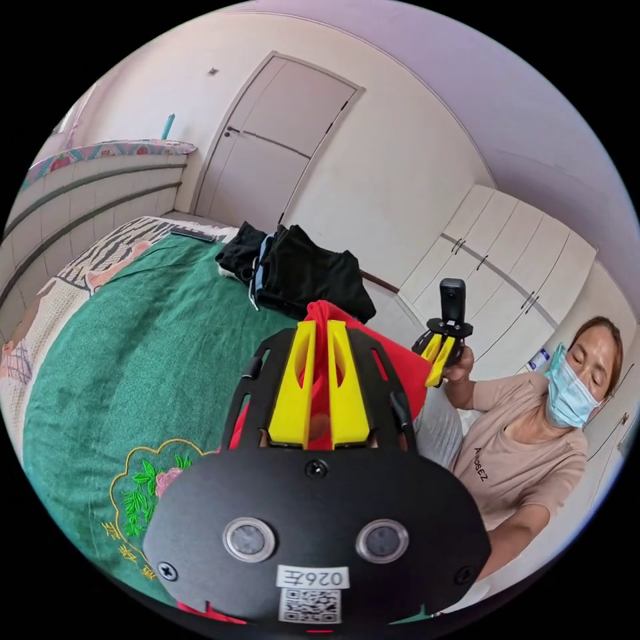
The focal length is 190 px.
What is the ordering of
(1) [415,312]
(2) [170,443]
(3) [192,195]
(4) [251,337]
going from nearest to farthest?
(2) [170,443], (4) [251,337], (3) [192,195], (1) [415,312]

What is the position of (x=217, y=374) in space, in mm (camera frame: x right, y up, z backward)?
(-245, -109, -392)

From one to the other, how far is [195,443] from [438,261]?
4331mm

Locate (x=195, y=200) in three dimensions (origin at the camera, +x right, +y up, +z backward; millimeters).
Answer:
(-1781, 1764, -1904)

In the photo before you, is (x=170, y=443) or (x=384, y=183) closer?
(x=170, y=443)

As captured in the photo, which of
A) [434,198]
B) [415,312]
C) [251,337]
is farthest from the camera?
[415,312]

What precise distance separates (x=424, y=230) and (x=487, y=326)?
213.8 centimetres

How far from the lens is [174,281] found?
0.504 m

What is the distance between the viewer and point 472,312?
2.631 meters

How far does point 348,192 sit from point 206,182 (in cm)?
204.5

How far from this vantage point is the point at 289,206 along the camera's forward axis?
2376mm

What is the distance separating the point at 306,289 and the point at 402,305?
370.3cm

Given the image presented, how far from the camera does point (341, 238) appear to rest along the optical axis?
293.3 cm

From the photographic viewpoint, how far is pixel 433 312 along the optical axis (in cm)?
333.6

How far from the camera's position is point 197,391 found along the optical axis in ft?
1.108

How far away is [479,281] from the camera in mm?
2542

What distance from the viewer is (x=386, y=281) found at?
3.843 meters

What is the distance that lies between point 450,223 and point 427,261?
0.997 meters

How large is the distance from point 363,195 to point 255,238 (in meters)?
2.576

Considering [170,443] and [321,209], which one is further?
[321,209]

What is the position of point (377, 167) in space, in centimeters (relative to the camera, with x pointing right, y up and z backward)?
(81.1, 238.9, -216.2)

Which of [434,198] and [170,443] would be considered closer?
[170,443]

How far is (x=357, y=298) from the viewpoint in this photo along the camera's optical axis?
777mm
